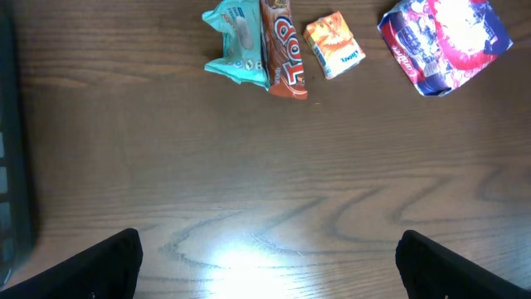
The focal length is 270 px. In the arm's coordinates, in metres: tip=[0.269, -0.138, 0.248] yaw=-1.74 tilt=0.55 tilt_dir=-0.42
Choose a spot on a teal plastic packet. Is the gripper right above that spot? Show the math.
Teal plastic packet: at (235, 19)
Where the gripper would land: (236, 190)
Gap right in the image ≈ -0.006 m
Gap up in the image ≈ 0.203 m
Image right, in the arm's axes = (cos(yaw), sin(yaw)) = (cos(-1.74), sin(-1.74)) = (-0.168, -0.986)
Image up, in the arm's axes = (-sin(yaw), cos(yaw)) = (0.986, -0.168)
Move = gap right × image right + gap up × image up = -0.006 × (-0.168, -0.986) + 0.203 × (0.986, -0.168) = (0.201, -0.028) m
New position = tip + move = (0.269, -0.138) + (0.201, -0.028) = (0.470, -0.166) m
Length of the move = √(0.201² + (-0.028)²) = 0.203 m
Lined up (within 0.02 m)? 0.203 ≥ 0.02, so no
